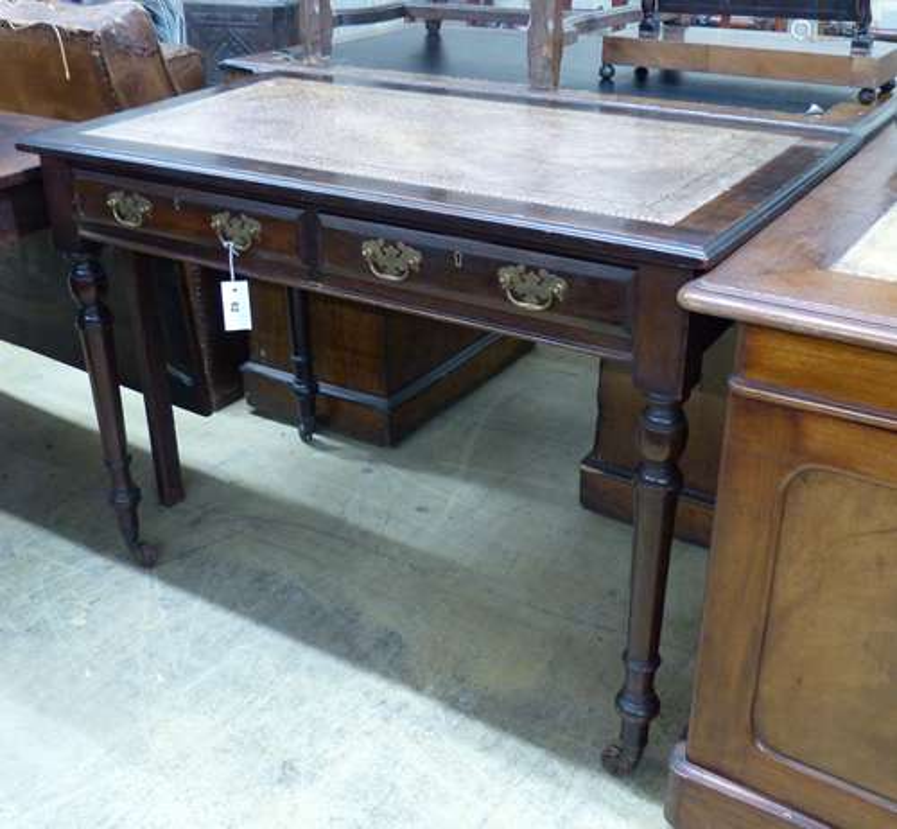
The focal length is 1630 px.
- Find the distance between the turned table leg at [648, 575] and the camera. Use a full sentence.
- The turned table leg at [648, 575] appears at a camera distance of 230.8 cm.
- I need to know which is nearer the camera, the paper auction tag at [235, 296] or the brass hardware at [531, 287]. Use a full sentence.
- Of the paper auction tag at [235, 296] and the brass hardware at [531, 287], the camera is closer to the brass hardware.
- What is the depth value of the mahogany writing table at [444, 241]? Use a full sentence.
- The camera sees the mahogany writing table at [444, 241] at a depth of 223.0 cm.
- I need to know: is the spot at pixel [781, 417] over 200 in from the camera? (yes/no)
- no
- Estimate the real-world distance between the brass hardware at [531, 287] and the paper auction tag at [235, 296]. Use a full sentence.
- The segment joining the brass hardware at [531, 287] and the paper auction tag at [235, 296] has a length of 56.3 cm.
